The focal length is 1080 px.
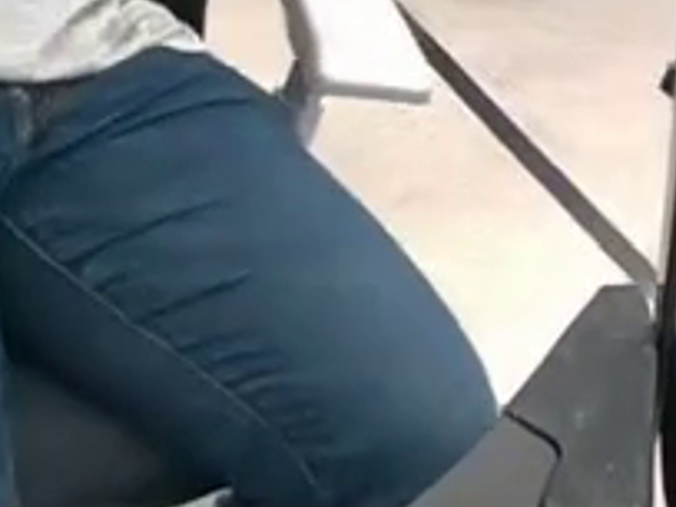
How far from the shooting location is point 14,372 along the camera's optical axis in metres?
0.703

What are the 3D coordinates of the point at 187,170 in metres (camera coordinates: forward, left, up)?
(0.688, 0.088, 0.052)

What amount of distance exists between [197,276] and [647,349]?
1.908 feet

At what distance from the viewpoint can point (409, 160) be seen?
6.293ft

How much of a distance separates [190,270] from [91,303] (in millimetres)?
59

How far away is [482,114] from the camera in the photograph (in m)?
2.109

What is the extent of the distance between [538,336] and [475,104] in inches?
25.66

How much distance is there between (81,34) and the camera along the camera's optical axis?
2.269 ft

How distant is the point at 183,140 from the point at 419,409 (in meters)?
0.222

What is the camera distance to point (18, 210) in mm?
674

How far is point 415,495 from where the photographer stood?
0.642 metres

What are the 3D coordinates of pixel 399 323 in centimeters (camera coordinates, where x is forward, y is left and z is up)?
(66.2, -4.0, -4.1)

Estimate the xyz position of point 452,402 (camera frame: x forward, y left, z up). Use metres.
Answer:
(0.650, -0.070, -0.088)

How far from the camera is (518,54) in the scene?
2.345 m

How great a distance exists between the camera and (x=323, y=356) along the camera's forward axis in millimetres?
645

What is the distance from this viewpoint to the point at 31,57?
665 mm
